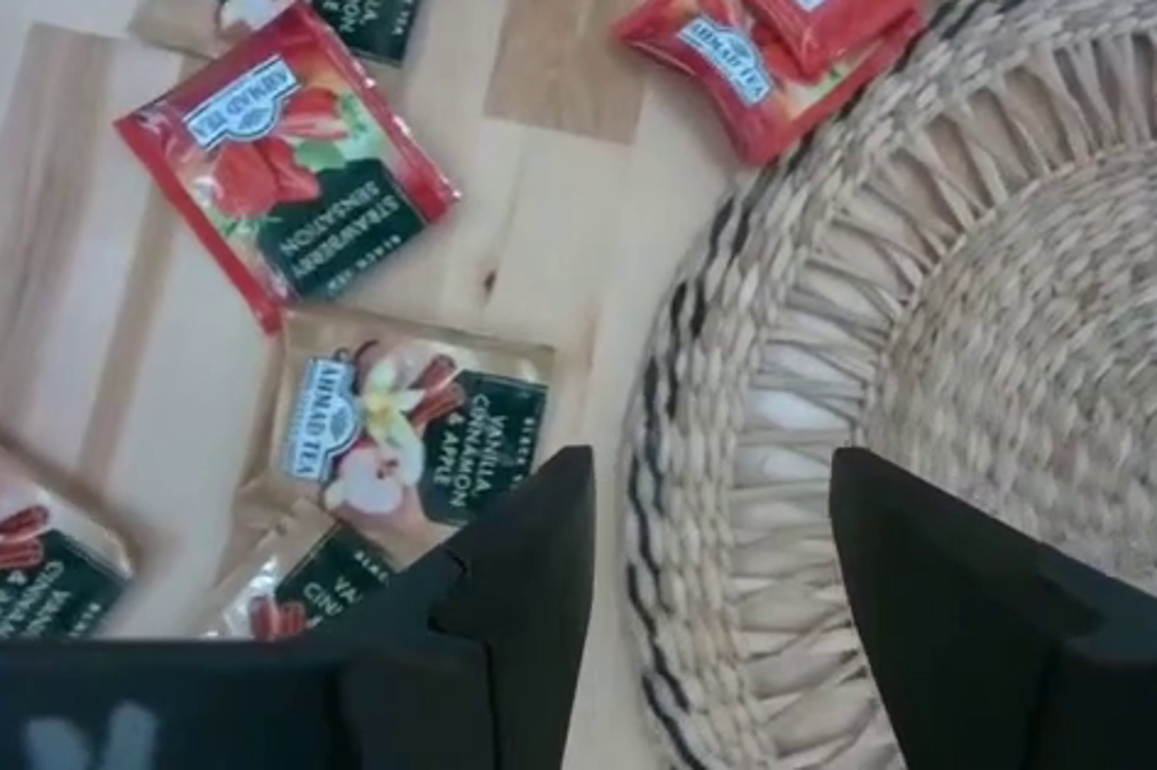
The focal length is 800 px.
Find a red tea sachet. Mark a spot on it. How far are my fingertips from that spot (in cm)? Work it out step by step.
Where the fingertips would meet: at (717, 475), depth ≈ 10.9 cm
Red tea sachet: at (297, 174), depth ≈ 22.0 cm
Ahead = object depth − fingertip depth = 22.0 − 10.9 = 11.1 cm
Right of the fingertips ≈ -10.6 cm
Down from the fingertips ≈ -6.5 cm
Total distance = √(ahead² + right² + down²) = √(11.1² + (-10.6)² + (-6.5)²) = 16.7 cm
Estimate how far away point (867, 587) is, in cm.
9.3
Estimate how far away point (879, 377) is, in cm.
23.6
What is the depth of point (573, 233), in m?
0.23
